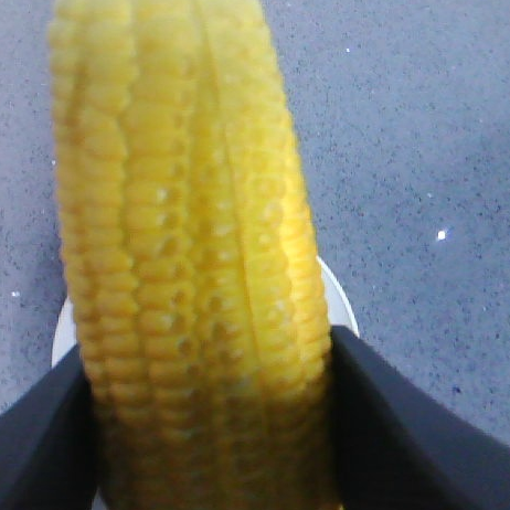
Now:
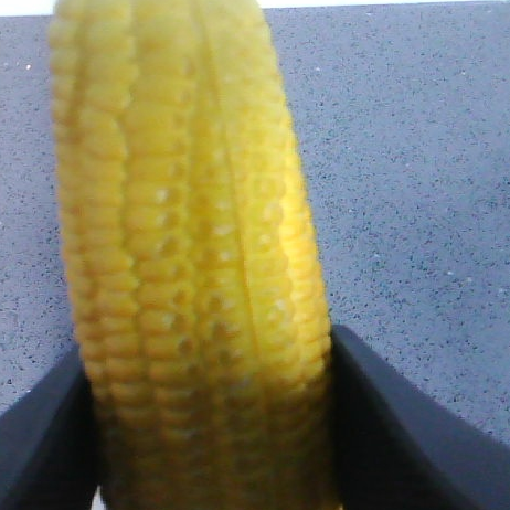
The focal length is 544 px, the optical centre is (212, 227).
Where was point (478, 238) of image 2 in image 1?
[440, 159]
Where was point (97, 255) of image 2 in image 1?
moved
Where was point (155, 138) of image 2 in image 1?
moved
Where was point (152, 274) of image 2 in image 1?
moved
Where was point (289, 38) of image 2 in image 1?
out of view
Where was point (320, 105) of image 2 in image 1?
[292, 39]
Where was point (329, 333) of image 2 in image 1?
on the gripper
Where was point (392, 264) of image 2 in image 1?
[358, 182]
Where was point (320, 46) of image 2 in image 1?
out of view
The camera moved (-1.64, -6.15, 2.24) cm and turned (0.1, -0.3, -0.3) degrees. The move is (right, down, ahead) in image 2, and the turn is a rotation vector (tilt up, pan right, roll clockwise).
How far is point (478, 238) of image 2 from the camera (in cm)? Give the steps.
In image 1: (440, 159)
Lens distortion: small
Corrected for the turn = (440, 159) rotated by (-0.1, 0.3, 0.3) degrees = (444, 161)
Disparity in y = 161 - 238 = -77 px
Pixels from centre = 161 - 227 = -66 px
Depth = (focal length · move down - pixels from centre · move ahead) / disparity = (544 · (-6.15) - (-66) · 2.24) / (-77) = (-3345.6 - (-147.84)) / (-77) = -3197.76 / (-77) = 41.5 cm
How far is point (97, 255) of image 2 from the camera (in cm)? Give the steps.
In image 1: it moved, so can't triangulate
Depth by eye ≈ 8.6 cm
